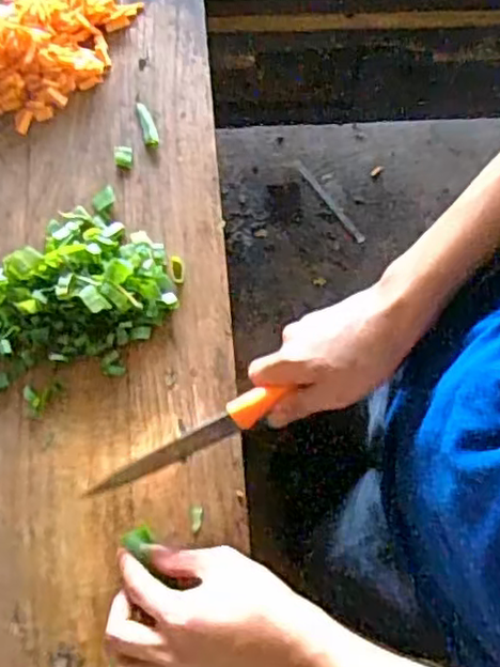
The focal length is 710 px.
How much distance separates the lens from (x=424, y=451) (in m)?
0.45

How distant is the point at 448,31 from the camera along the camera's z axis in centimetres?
76.1

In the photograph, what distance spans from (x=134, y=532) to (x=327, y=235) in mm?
950

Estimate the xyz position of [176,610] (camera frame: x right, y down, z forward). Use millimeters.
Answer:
(-45, 165, 476)

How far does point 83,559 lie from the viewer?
542 millimetres

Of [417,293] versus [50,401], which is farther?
[50,401]

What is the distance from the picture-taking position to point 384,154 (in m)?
1.46

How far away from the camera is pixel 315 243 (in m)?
1.40

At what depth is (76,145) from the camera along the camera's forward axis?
1.988 feet

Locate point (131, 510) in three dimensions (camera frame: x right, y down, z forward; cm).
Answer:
(-8.5, 12.3, 54.7)

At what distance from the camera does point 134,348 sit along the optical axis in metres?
0.57

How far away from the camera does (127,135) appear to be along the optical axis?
603 millimetres

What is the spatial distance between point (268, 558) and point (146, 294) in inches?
17.66

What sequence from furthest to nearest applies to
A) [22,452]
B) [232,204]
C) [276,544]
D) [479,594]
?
[232,204] > [276,544] > [22,452] > [479,594]

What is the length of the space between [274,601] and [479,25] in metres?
0.63

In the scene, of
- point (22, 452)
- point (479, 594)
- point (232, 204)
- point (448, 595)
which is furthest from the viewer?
point (232, 204)

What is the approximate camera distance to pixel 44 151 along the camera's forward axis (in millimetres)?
606

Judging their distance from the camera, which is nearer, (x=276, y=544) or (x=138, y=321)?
(x=138, y=321)

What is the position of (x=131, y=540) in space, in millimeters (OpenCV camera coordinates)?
(-83, 141, 541)

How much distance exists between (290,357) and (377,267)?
0.95 m

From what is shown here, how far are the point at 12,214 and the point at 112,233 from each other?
9.3 cm

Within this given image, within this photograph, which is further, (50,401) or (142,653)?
(50,401)

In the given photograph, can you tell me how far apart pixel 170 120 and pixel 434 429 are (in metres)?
0.35
